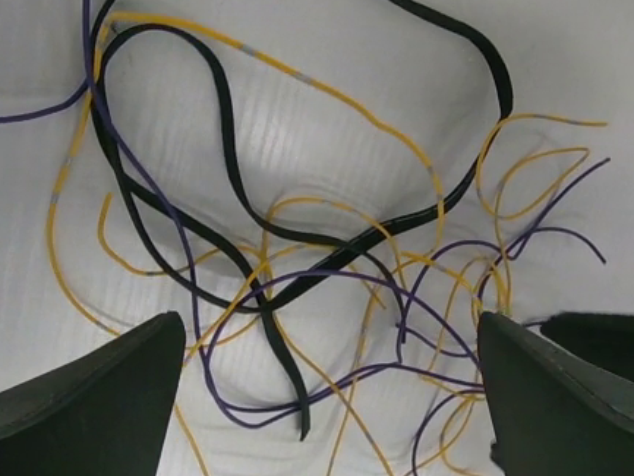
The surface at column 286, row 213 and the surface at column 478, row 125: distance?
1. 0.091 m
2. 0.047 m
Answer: 1
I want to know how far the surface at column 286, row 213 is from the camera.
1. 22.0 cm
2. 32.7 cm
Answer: 1
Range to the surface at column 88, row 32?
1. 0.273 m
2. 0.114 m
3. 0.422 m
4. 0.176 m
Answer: 4
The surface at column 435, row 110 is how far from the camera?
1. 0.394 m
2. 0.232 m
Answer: 2
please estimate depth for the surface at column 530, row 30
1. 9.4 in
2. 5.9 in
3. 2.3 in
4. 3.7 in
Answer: 1
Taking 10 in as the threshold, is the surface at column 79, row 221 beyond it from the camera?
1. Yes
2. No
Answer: 2
